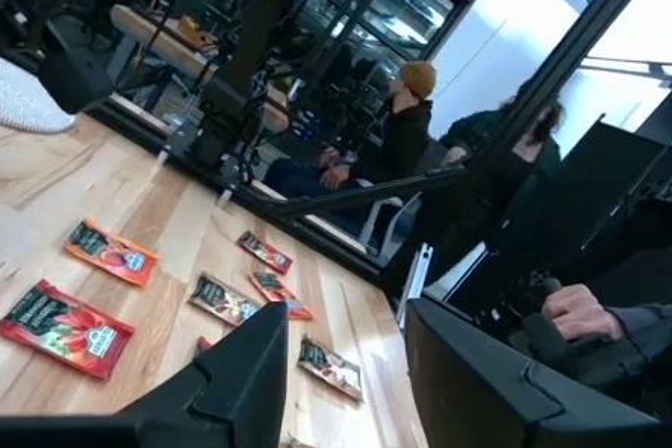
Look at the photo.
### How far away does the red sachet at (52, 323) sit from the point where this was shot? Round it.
~33cm

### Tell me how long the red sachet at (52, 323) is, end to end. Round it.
~7cm

